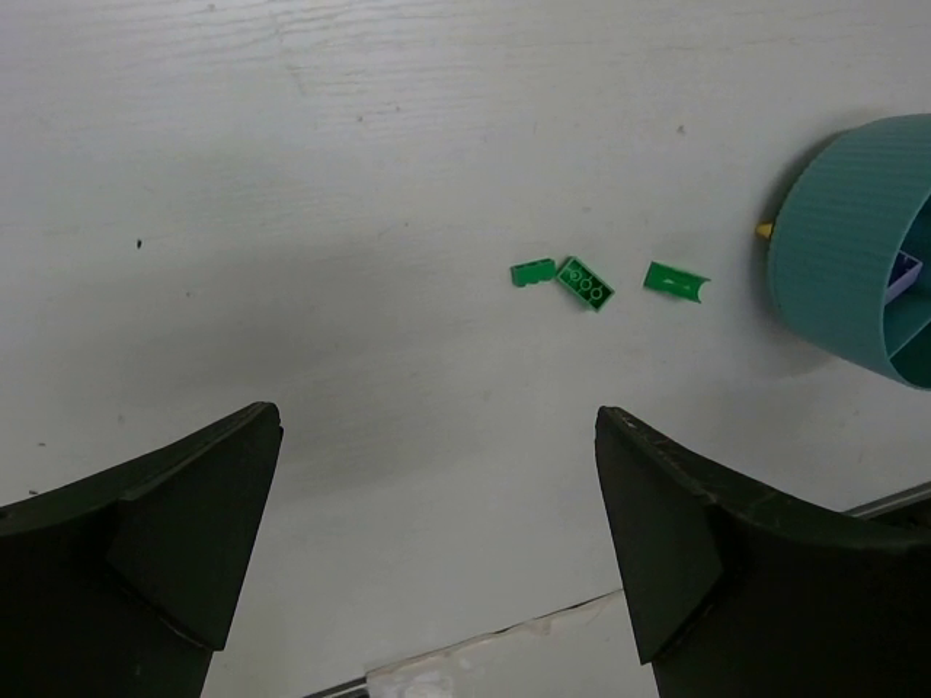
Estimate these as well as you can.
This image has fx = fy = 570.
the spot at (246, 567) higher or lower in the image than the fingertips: Lower.
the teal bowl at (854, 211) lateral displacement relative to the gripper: Right by 21.3 centimetres.
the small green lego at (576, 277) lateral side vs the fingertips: Right.
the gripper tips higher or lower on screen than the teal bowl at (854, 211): Lower.
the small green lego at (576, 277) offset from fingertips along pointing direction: 15.8 centimetres.
